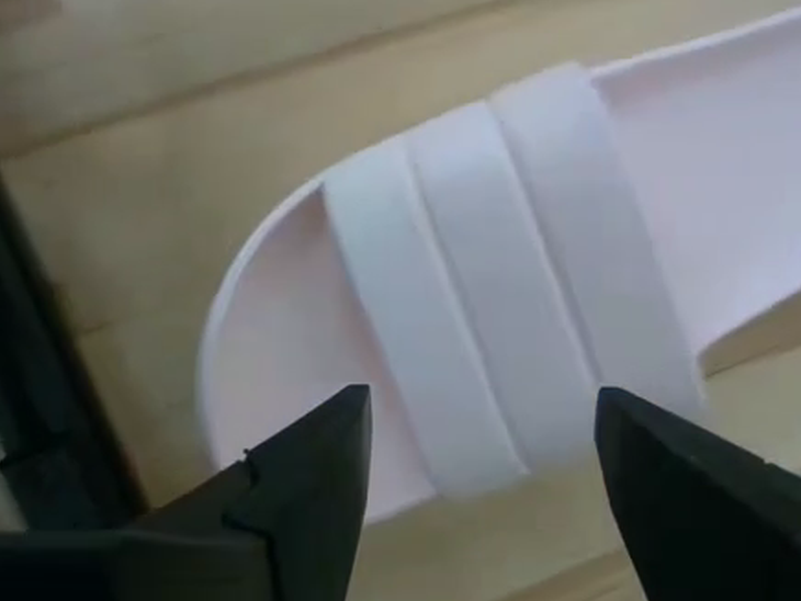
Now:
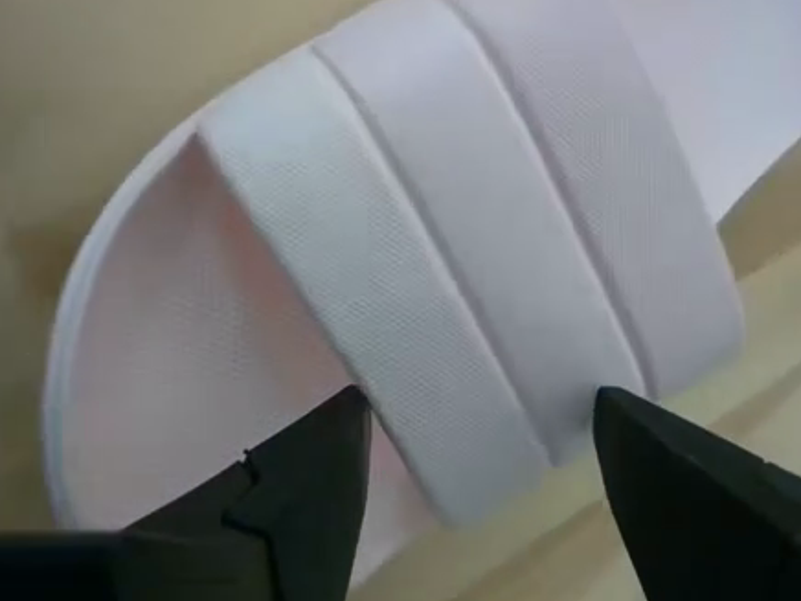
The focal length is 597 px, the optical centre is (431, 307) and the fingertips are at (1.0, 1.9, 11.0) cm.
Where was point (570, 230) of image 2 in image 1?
[559, 298]
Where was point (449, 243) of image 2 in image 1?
[466, 293]
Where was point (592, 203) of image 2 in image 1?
[578, 280]
